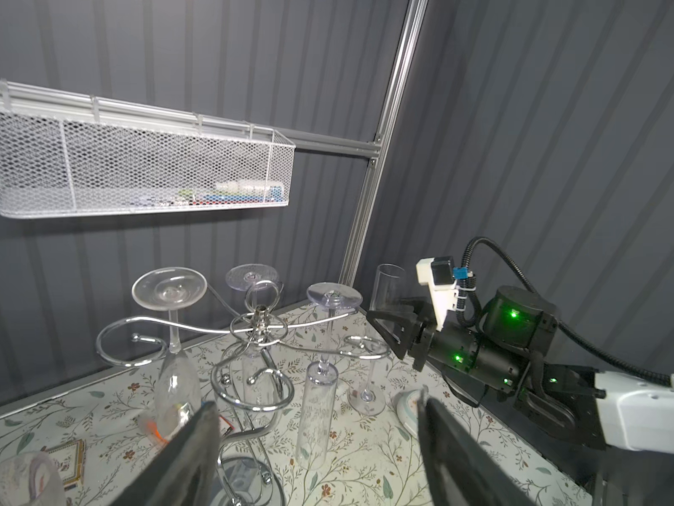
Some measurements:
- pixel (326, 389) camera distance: 37.3 centimeters
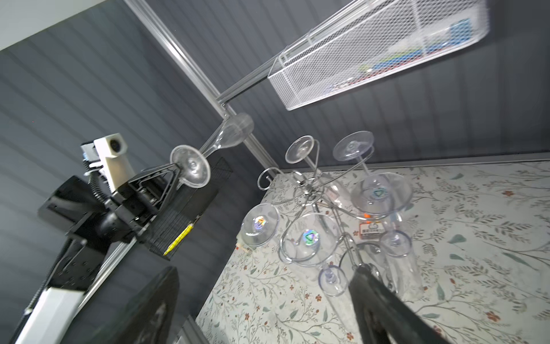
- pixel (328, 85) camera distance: 45.8 centimeters
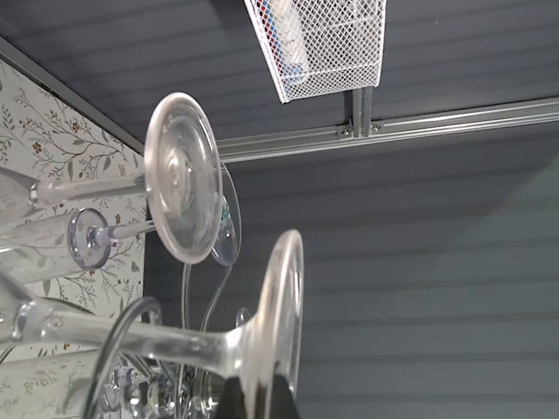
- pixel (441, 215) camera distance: 80.4 centimeters
